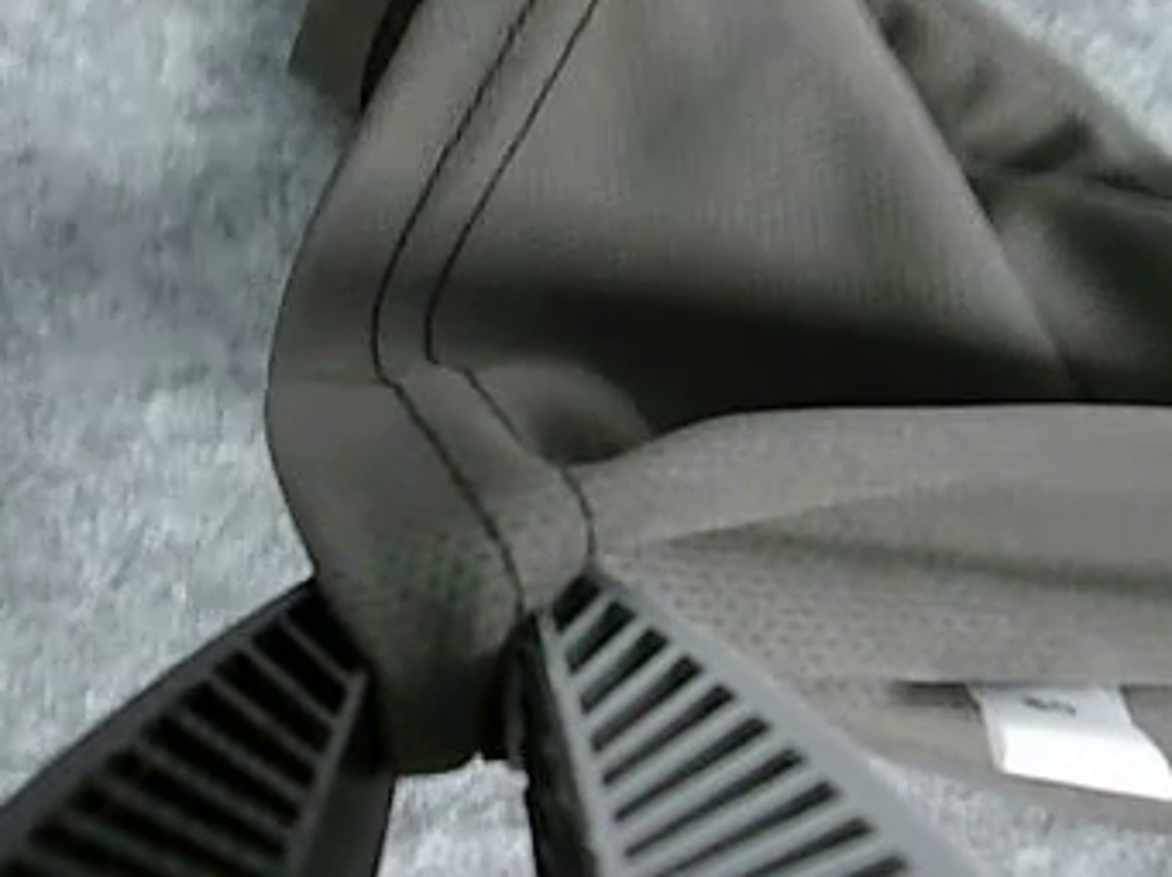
(1) I need the actual distance from the olive shirt at column 802, row 232 to the small white label at column 1074, row 741, not the on-screen one. (Unit: inches) No need to be exact.
Solution: 3 inches
